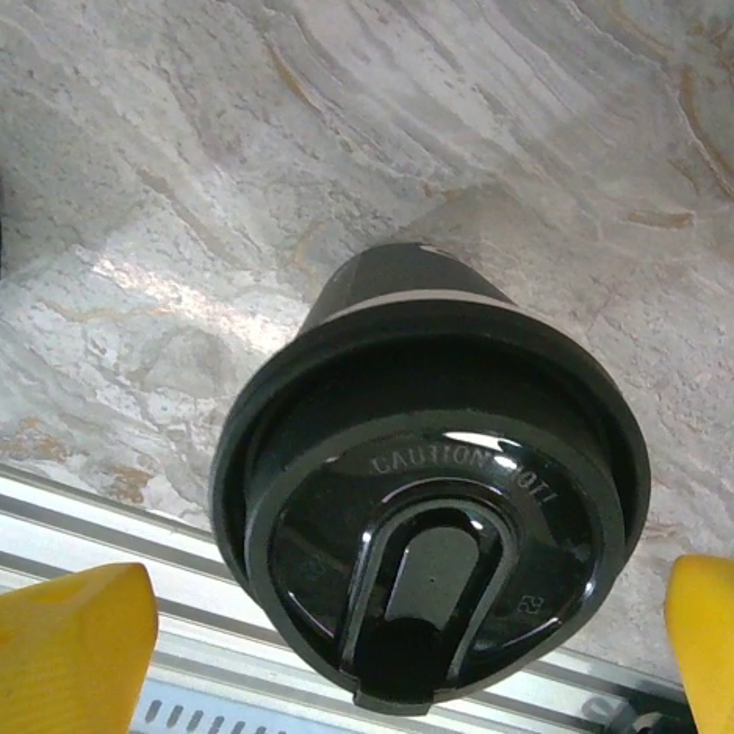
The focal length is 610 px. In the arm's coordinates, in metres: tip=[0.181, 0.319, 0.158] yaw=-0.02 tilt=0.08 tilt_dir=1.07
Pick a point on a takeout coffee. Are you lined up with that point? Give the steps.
Takeout coffee: pixel (428, 515)
Where the gripper would land: (408, 531)
Error right in the image ≈ 0.004 m
Error up in the image ≈ 0.002 m
Image right, in the arm's axes = (cos(yaw), sin(yaw)) = (cos(-0.02), sin(-0.02)) = (1.000, -0.020)
Image up, in the arm's axes = (-sin(yaw), cos(yaw)) = (0.020, 1.000)
Move = error right * image right + error up * image up = 0.004 * (1.000, -0.020) + 0.002 * (0.020, 1.000) = (0.004, 0.002) m
Target = tip + move = (0.181, 0.319) + (0.004, 0.002) = (0.185, 0.321) m
Length of the move = sqrt(0.004^2 + 0.002^2) = 0.004 m
Lined up (within 0.02 m)? 0.004 < 0.02, so yes
